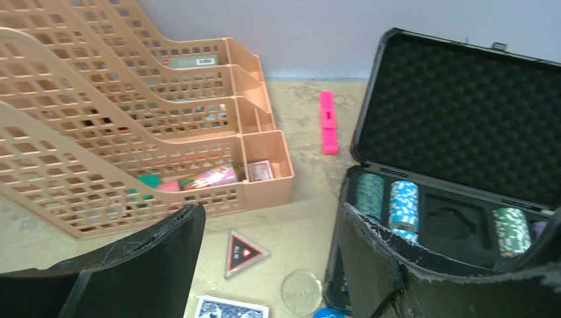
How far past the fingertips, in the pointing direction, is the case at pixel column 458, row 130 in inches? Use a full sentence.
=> The remaining forward travel before the fingers are even with the case at pixel column 458, row 130 is 10.1 inches.
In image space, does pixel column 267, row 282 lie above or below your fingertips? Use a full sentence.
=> Pixel column 267, row 282 appears below the fingertips in the picture.
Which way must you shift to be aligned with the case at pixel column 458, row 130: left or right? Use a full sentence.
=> To bring the tool in line with the case at pixel column 458, row 130, nudge it right.
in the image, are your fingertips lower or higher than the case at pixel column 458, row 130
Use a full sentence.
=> In the image, the fingertips appear lower than the case at pixel column 458, row 130.
